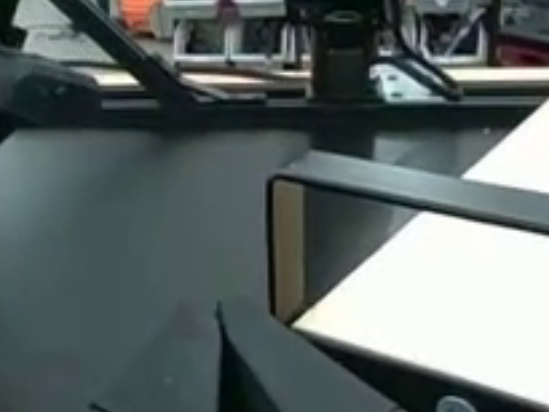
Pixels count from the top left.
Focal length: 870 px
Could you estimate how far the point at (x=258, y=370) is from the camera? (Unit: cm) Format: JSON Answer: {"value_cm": 8.4}
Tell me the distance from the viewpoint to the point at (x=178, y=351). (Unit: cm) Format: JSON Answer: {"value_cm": 8.7}
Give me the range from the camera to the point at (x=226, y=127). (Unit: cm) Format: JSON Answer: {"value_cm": 73.3}
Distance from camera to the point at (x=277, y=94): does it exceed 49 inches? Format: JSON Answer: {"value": false}
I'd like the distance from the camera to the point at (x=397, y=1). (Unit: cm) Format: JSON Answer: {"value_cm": 74.0}
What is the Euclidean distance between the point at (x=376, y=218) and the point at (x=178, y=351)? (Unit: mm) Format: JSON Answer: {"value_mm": 101}
